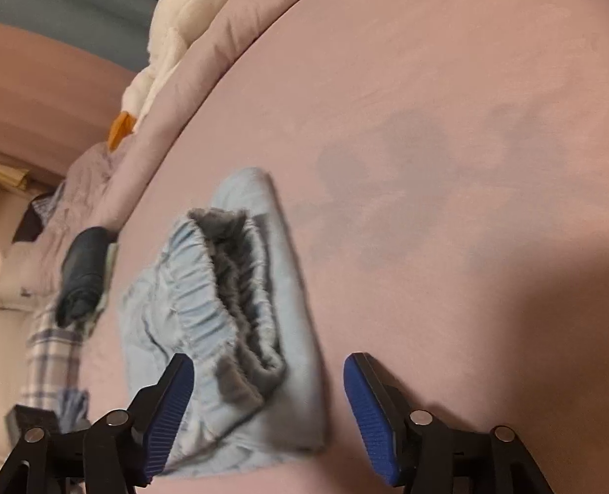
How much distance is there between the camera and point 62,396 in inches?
17.09

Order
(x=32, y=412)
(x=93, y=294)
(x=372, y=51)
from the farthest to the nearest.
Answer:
(x=93, y=294), (x=32, y=412), (x=372, y=51)

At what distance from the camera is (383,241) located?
11.3 cm

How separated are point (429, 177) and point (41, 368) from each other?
0.898 meters

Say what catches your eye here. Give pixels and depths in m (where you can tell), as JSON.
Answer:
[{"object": "dark folded garment", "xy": [83, 273], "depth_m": 0.517}, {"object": "white goose plush", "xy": [179, 38], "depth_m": 0.483}, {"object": "pants", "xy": [224, 317]}]

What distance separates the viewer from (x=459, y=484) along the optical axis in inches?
2.33

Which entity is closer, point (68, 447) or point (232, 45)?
point (68, 447)

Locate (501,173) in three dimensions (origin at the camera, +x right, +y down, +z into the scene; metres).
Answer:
(0.066, -0.026, 0.084)

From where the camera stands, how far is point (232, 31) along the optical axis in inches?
14.51

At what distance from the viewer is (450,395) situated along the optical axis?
0.241ft

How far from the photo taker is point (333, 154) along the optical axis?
0.154 metres

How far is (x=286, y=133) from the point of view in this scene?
7.88 inches

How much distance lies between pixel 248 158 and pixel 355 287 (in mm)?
157

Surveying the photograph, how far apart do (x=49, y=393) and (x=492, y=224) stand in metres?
0.886

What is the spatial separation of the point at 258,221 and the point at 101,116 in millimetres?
1333

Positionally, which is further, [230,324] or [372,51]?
[372,51]

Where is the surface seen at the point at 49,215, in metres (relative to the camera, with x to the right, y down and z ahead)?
(-1.055, -0.168, 0.934)

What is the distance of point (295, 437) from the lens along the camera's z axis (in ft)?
0.331
